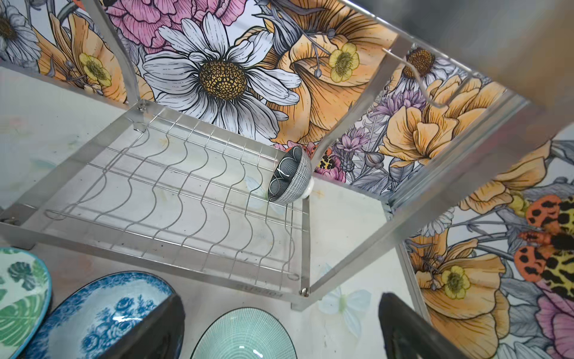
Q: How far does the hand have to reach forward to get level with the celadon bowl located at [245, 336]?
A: 7.9 cm or so.
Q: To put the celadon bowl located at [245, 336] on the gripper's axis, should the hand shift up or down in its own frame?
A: It's down in the gripper's frame.
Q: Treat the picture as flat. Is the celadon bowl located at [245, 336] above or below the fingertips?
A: In the picture, the celadon bowl located at [245, 336] is below the fingertips.
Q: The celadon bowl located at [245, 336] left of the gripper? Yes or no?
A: yes
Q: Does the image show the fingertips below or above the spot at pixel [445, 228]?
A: The fingertips appear below the spot at pixel [445, 228] in the image.
